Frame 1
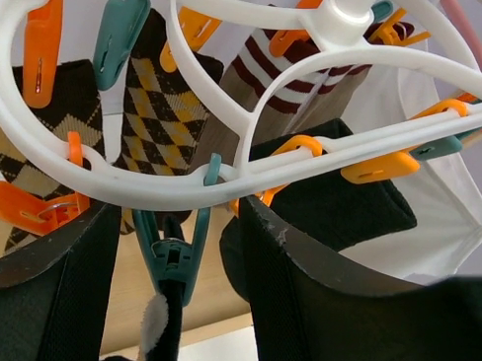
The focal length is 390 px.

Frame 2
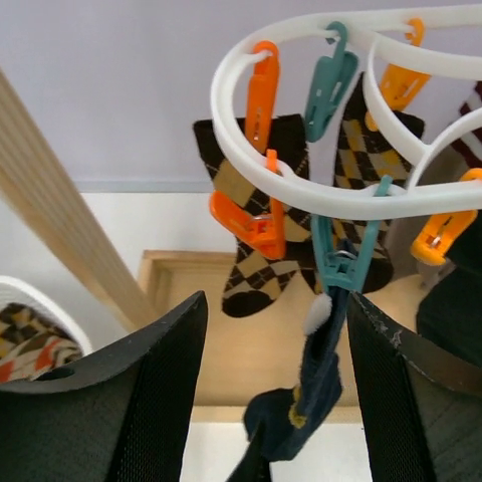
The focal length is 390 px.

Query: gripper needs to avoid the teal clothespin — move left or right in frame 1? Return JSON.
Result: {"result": "right"}
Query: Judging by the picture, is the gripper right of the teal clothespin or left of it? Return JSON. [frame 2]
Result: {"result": "left"}
